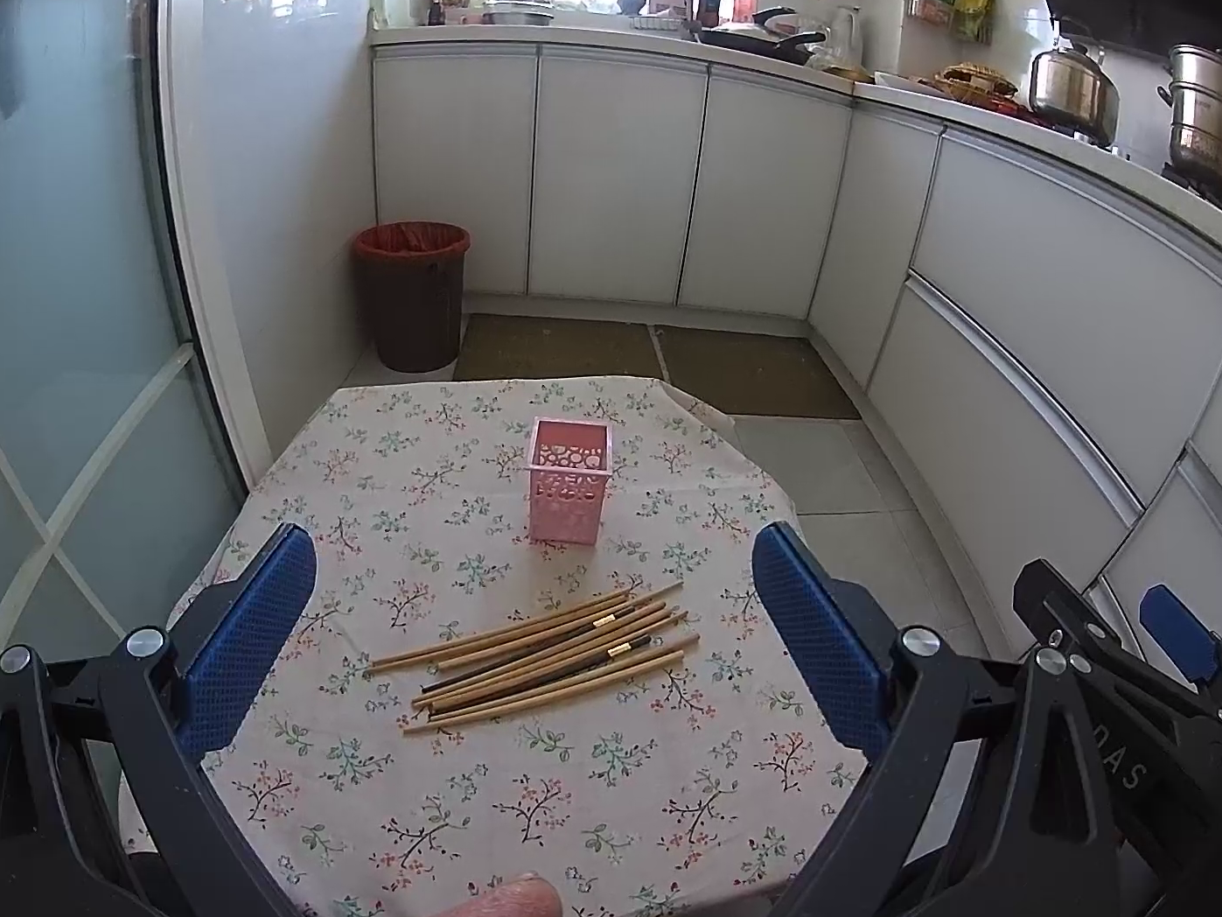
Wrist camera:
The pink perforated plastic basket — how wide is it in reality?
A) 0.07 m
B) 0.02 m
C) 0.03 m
A

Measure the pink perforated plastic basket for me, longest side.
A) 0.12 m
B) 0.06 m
A

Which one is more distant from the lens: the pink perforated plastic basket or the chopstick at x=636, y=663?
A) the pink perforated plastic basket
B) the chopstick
A

